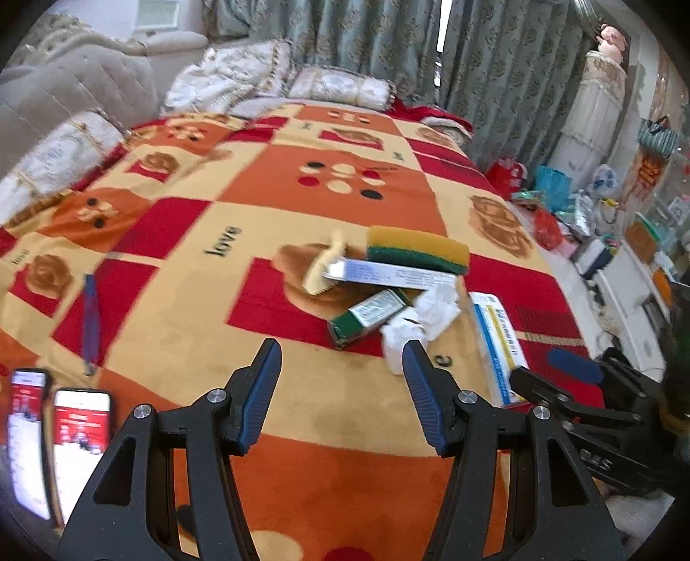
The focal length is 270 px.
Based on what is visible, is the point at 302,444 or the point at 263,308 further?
the point at 263,308

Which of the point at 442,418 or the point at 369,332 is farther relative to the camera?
the point at 369,332

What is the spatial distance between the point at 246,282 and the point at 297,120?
624 millimetres

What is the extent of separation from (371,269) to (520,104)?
7.762 ft

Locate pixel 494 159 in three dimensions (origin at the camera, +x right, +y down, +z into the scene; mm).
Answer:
(1310, -1050, 1825)

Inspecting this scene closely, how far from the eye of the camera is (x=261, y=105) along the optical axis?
3.879ft

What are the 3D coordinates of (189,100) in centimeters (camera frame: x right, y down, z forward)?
(-79.5, -94.9, 97.9)

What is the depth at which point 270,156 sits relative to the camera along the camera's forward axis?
45.3 centimetres

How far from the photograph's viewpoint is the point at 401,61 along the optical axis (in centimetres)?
128.9

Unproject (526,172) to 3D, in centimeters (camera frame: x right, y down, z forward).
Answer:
(153.0, -91.0, 167.5)

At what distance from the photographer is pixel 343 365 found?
0.676ft

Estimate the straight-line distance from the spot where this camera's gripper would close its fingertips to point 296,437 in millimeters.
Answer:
84

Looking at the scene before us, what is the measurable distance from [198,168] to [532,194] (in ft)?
7.232

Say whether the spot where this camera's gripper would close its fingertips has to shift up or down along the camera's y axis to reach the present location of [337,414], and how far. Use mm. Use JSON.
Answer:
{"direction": "down", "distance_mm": 62}

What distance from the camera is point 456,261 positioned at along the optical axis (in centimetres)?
22.2

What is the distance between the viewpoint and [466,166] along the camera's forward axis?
629 millimetres

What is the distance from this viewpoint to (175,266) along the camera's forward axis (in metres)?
0.244

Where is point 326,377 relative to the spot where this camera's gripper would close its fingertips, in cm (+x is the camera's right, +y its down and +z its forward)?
(-1.1, 3.9, 6.6)

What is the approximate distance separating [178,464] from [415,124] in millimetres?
1124

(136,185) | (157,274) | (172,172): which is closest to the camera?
(157,274)

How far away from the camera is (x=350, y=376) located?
20.0 cm

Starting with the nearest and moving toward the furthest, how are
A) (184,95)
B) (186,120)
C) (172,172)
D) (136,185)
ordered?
(136,185)
(172,172)
(186,120)
(184,95)

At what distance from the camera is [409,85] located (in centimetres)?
139.0

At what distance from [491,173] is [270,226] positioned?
2.156m

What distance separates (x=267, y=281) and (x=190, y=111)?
130.2 cm

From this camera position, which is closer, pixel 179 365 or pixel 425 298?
pixel 179 365

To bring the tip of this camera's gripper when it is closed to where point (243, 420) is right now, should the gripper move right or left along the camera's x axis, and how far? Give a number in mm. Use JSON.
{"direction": "left", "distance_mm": 30}
